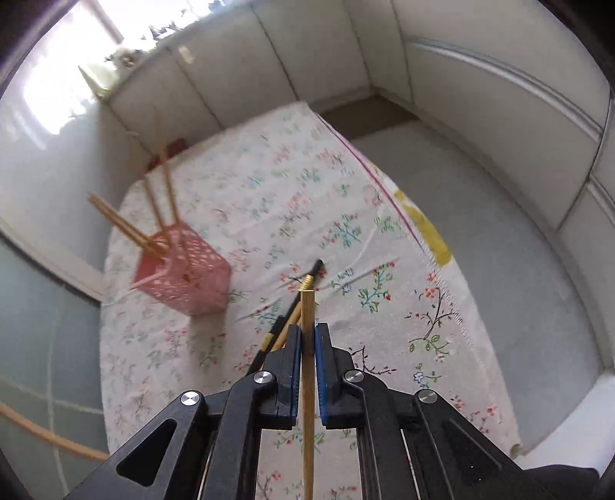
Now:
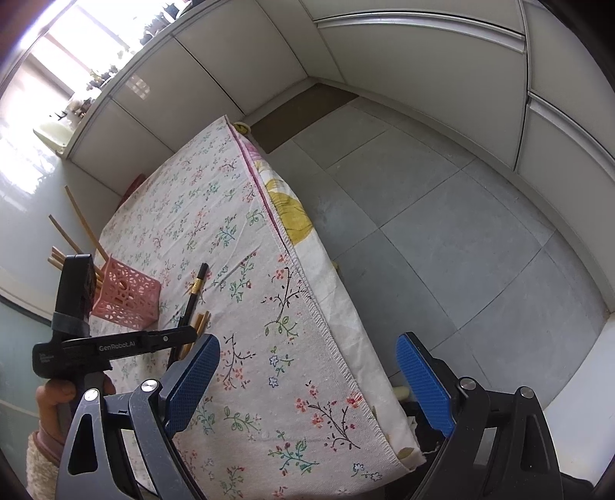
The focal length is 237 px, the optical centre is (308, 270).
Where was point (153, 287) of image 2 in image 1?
[222, 268]
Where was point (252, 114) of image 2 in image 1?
hidden
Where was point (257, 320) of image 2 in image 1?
[399, 335]
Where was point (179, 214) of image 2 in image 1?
[258, 191]
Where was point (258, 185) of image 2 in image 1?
[385, 191]
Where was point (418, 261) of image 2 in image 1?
hidden
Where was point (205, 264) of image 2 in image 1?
[319, 261]
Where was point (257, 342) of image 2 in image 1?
[399, 358]
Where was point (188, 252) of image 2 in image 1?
[283, 239]
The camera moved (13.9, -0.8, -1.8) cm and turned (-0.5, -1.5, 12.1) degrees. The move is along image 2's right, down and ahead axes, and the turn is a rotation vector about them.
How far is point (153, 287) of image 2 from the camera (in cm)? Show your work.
Same point in image 1: (222, 268)
Lens distortion: too large to triangulate
Depth by eye ≈ 30.4 cm
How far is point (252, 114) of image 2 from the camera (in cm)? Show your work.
Same point in image 1: hidden, so can't triangulate
Depth by eye ≈ 99.9 cm
